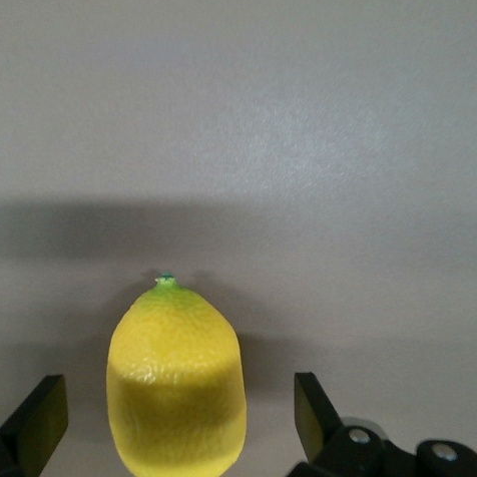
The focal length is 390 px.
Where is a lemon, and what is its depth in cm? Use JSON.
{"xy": [176, 401], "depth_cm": 14.3}
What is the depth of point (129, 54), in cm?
17.9
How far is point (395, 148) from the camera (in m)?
0.184
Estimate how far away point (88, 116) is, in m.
0.184
